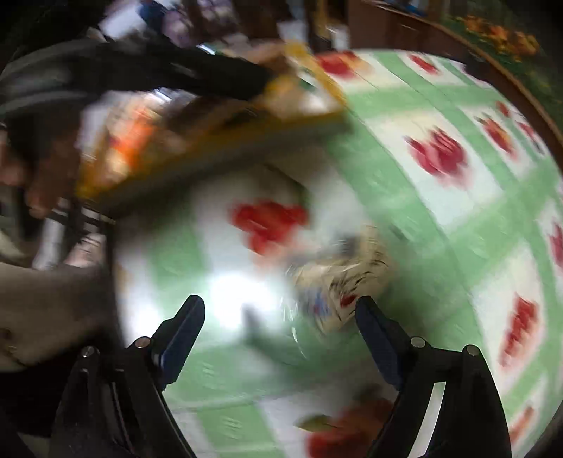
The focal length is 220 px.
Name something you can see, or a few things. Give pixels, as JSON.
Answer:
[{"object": "small pale snack packet", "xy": [338, 282]}]

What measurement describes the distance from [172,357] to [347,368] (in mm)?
108

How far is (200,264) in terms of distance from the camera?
0.510 feet

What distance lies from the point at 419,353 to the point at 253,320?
0.105m

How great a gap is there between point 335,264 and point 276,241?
0.145 ft

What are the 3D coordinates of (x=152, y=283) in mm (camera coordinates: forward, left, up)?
(155, 105, -37)

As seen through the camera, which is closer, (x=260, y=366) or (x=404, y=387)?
(x=404, y=387)

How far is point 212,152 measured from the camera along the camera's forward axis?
168mm

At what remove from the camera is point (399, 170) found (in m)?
0.162

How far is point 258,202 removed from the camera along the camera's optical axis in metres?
0.166

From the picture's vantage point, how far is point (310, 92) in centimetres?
19.8

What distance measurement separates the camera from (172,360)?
0.222ft

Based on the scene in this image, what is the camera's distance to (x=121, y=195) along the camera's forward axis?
16.9 cm

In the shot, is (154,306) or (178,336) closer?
(178,336)

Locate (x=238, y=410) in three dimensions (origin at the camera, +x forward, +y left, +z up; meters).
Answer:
(0.116, 0.029, -0.123)

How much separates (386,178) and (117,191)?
0.800ft

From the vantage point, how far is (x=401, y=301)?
12.9 centimetres

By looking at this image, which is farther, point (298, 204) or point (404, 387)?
point (298, 204)
